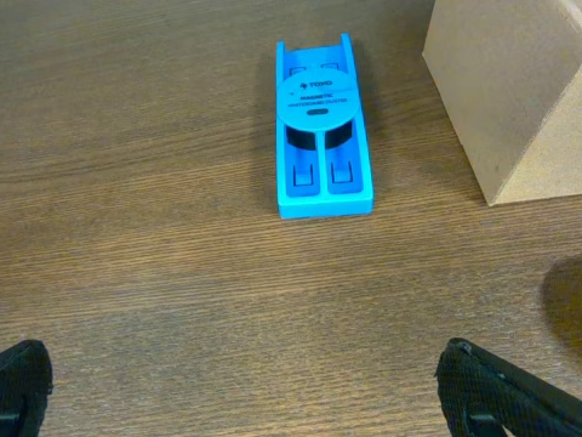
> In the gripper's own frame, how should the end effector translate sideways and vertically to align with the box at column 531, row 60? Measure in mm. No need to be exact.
right 121 millimetres, up 60 millimetres
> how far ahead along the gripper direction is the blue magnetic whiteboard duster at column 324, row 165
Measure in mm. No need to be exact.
143 millimetres
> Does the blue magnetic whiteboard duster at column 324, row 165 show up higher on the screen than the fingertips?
yes
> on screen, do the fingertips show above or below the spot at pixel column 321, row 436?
above
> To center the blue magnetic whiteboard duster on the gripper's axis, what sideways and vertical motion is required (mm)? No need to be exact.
right 43 millimetres, up 2 millimetres
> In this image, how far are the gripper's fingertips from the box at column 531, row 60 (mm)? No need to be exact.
172 millimetres
